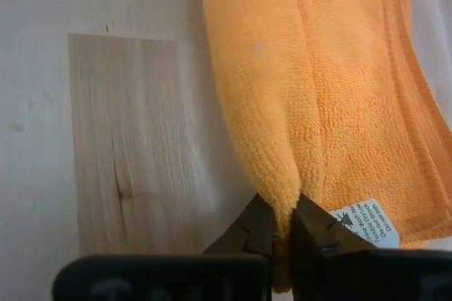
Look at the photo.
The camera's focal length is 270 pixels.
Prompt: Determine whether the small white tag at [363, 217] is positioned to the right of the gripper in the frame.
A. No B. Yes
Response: B

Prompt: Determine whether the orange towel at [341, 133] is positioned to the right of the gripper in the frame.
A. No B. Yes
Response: B

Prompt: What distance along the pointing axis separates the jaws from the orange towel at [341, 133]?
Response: 26mm

